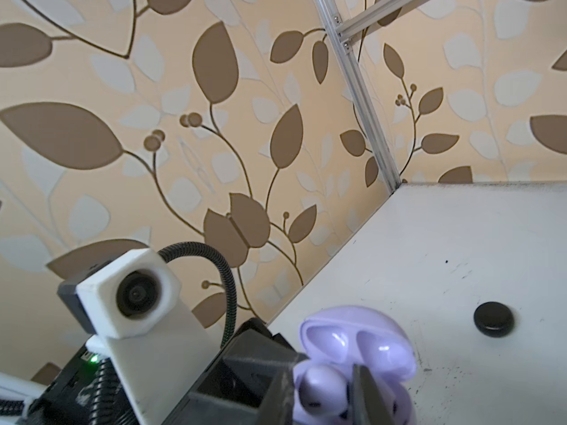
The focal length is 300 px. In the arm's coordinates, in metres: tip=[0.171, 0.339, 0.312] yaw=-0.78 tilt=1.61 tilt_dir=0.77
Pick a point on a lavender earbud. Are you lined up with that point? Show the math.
Lavender earbud: at (317, 386)
Going straight down, the gripper lands at: (343, 420)
Error right in the picture ≈ -0.006 m
Error up in the picture ≈ 0.009 m
Picture right, in the arm's axes = (cos(yaw), sin(yaw)) = (cos(-0.78), sin(-0.78)) = (0.711, -0.703)
Picture up, in the arm's axes = (-sin(yaw), cos(yaw)) = (0.703, 0.711)
Move = error right · picture right + error up · picture up = -0.006 · (0.711, -0.703) + 0.009 · (0.703, 0.711) = (0.002, 0.011) m
Target = tip + move = (0.171, 0.339) + (0.002, 0.011) = (0.173, 0.350) m
Length of the move = √(0.002² + 0.011²) = 0.011 m
Lined up (within 0.02 m)? 0.011 < 0.02, so yes
